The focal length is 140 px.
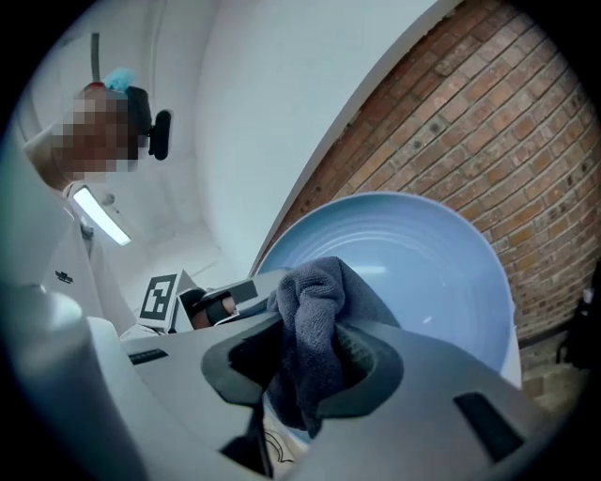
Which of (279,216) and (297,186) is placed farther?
(279,216)

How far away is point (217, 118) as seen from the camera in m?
0.86

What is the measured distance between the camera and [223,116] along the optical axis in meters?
0.79

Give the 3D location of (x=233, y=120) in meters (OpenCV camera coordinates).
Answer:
(-0.457, -0.804, 0.743)

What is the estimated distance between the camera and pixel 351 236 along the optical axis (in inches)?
5.98

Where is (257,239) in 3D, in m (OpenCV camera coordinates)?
(-0.394, -0.001, 1.268)

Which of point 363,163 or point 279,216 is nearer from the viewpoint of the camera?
point 363,163

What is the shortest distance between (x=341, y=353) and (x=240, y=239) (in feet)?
5.60

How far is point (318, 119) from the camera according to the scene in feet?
1.38

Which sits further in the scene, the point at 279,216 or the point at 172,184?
the point at 172,184

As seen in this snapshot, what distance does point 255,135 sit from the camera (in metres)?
0.67

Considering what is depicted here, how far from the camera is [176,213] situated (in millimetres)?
2509

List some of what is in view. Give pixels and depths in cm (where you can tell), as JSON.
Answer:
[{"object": "plate", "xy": [441, 281]}, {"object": "cloth", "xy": [315, 329], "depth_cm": 7.8}]

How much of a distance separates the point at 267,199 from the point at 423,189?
2.660 feet

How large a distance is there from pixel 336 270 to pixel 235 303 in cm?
9.8

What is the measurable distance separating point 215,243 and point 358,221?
12.319 feet

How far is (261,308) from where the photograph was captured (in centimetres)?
13.5

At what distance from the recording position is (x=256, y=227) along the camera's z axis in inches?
45.96
